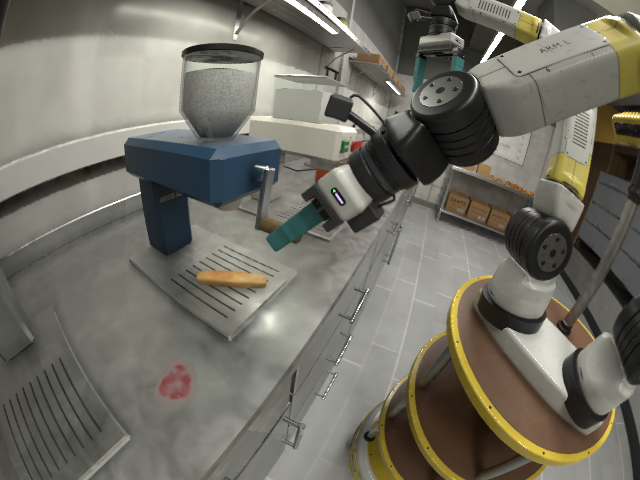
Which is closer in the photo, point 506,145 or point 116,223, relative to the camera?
point 116,223

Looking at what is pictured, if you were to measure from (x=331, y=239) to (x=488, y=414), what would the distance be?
21.93 inches

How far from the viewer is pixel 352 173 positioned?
23.8 cm

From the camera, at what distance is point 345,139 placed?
0.62 m

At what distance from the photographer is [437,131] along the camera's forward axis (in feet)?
0.60

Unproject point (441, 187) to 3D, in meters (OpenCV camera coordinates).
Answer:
(2.020, -0.873, 3.733)

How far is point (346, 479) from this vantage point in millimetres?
708

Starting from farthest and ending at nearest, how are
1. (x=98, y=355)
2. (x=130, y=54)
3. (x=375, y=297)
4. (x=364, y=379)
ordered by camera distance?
(x=375, y=297) > (x=364, y=379) > (x=130, y=54) > (x=98, y=355)

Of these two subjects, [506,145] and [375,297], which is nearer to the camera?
[375,297]

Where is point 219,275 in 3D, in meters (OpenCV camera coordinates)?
(-0.191, 0.068, 0.443)

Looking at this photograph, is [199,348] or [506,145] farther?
[506,145]

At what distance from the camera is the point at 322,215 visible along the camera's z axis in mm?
272

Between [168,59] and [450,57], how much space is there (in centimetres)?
82.8

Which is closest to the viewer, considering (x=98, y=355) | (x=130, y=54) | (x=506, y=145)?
(x=98, y=355)

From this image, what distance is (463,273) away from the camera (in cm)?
228.4

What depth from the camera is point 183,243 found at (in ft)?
1.71

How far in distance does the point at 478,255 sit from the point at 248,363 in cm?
317.0

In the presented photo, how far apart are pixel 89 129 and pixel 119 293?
1.575 ft

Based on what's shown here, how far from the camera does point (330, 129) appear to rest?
58.8 cm

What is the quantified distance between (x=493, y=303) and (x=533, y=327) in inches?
4.09

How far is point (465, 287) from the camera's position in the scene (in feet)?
1.78

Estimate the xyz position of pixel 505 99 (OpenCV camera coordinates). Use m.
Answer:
(0.151, -0.114, 0.139)

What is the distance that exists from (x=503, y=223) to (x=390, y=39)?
10.231 ft
